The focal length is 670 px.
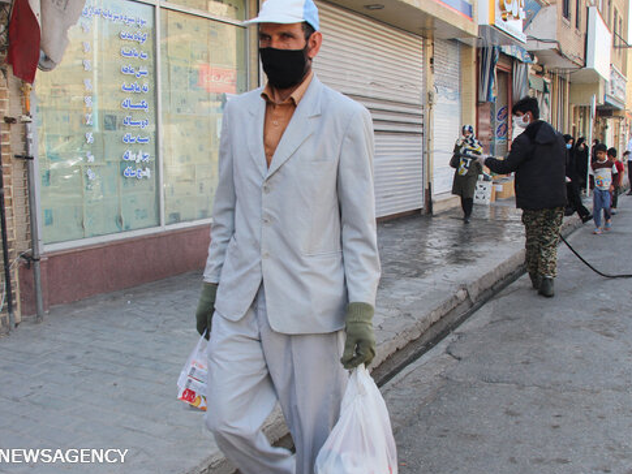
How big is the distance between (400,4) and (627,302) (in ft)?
21.7

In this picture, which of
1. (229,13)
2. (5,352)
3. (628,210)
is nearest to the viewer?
(5,352)

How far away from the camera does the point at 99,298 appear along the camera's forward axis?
647 cm

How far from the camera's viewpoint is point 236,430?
7.78 feet

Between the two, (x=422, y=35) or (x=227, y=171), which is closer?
(x=227, y=171)

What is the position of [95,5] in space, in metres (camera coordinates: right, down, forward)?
(-2.17, -2.28, 6.58)

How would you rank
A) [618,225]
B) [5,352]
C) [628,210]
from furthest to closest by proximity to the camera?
[628,210] → [618,225] → [5,352]

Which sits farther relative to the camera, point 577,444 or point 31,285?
point 31,285

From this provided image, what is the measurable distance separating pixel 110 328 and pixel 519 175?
463cm

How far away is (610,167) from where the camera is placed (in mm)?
12298

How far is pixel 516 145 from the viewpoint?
7.47 metres

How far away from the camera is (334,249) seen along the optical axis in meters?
2.48

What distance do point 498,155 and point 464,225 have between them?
27.3 feet

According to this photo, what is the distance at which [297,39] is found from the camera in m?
2.47

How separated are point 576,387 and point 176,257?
4.50m

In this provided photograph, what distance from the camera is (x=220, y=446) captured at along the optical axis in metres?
2.49

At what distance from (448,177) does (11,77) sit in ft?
40.3

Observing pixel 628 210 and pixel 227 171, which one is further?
pixel 628 210

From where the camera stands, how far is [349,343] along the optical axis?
2351 millimetres

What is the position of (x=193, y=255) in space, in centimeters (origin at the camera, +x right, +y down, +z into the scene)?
(-143, 22, 782)

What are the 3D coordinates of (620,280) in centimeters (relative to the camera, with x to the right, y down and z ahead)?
(364, 52, 819)

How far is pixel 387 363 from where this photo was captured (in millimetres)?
5342

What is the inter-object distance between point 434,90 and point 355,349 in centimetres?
1363
